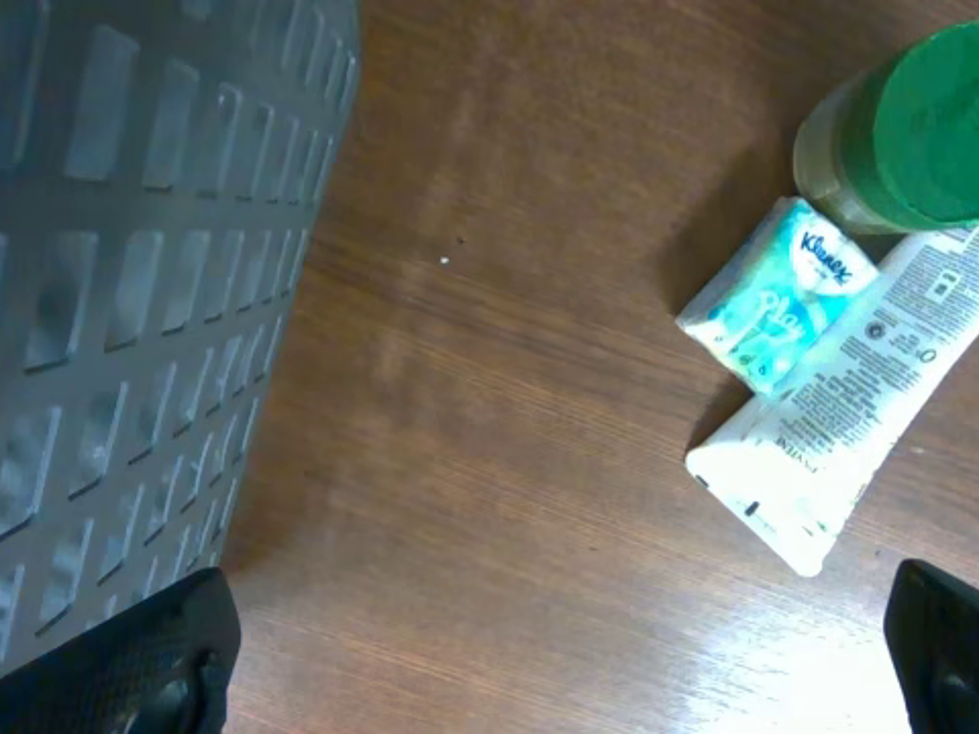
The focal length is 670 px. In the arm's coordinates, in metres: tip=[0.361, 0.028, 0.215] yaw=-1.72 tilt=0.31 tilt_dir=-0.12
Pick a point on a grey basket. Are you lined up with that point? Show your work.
Grey basket: pixel (127, 123)
Where the gripper would land: (568, 369)
Offset right in the picture ~ -0.081 m
Offset up in the picture ~ 0.074 m
Picture right, in the arm's axes = (cos(yaw), sin(yaw)) = (cos(-1.72), sin(-1.72)) = (-0.149, -0.989)
Picture up, in the arm's axes = (-sin(yaw), cos(yaw)) = (0.989, -0.149)
Move = offset right * picture right + offset up * picture up = -0.081 * (-0.149, -0.989) + 0.074 * (0.989, -0.149) = (0.085, 0.069) m
Target = tip + move = (0.361, 0.028) + (0.085, 0.069) = (0.446, 0.097) m
Length of the move = sqrt(0.085**2 + 0.069**2) = 0.109 m
Lined up (within 0.02 m)? 0.109 >= 0.02, so no
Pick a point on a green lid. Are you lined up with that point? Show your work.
Green lid: pixel (957, 125)
Where the gripper would land: (568, 369)
Offset right in the picture ~ 0.128 m
Offset up in the picture ~ 0.097 m
Picture right, in the arm's axes = (cos(yaw), sin(yaw)) = (cos(-1.72), sin(-1.72)) = (-0.149, -0.989)
Picture up, in the arm's axes = (-sin(yaw), cos(yaw)) = (0.989, -0.149)
Move = offset right * picture right + offset up * picture up = 0.128 * (-0.149, -0.989) + 0.097 * (0.989, -0.149) = (0.077, -0.141) m
Target = tip + move = (0.361, 0.028) + (0.077, -0.141) = (0.438, -0.113) m
Length of the move = sqrt(0.077**2 + (-0.141)**2) = 0.161 m
Lined up (within 0.02 m)? 0.161 >= 0.02, so no
